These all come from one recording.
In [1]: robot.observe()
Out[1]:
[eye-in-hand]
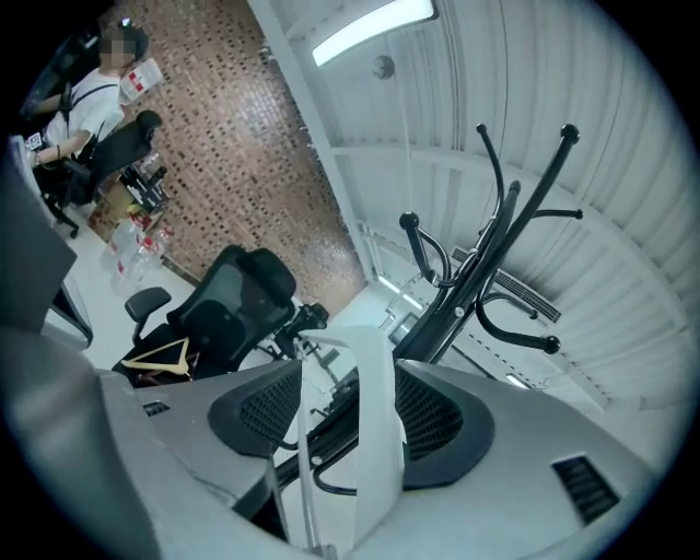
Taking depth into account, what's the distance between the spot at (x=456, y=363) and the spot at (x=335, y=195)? 19.8 feet
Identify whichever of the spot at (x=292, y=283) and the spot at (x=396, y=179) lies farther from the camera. Farther: the spot at (x=396, y=179)
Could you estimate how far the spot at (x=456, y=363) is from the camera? Maybe 14.4 feet.
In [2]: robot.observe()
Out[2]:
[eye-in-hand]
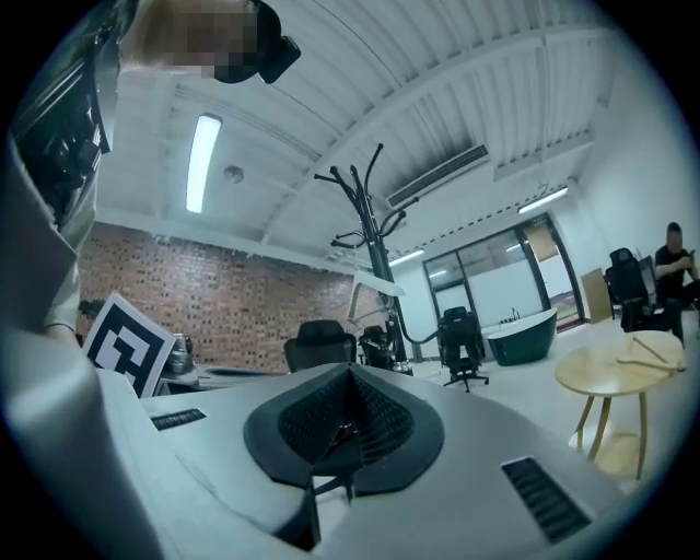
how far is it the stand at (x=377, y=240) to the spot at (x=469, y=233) Straight line: 18.8 feet.
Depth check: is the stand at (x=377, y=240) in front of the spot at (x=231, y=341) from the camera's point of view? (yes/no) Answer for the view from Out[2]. yes
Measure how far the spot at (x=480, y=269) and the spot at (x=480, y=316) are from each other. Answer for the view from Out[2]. Approximately 5.0 feet.
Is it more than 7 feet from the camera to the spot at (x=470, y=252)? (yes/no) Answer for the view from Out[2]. yes
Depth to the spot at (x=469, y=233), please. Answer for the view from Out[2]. Estimated at 15.1 feet.
